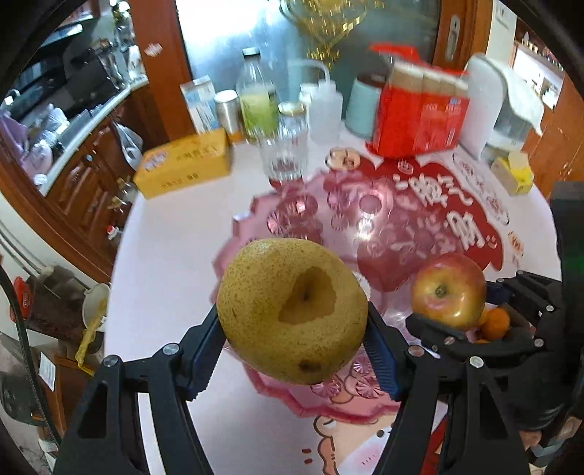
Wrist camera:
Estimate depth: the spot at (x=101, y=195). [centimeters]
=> I'd estimate 93.0 centimeters.
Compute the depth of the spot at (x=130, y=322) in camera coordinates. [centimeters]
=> 24.4 centimeters.
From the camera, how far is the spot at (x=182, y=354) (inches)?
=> 2.8 inches or so.
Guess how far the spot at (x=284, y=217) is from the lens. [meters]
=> Depth: 0.267 meters.
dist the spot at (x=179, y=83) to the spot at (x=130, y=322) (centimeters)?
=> Estimated: 45.1 centimeters.
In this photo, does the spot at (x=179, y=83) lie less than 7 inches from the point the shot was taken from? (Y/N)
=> N
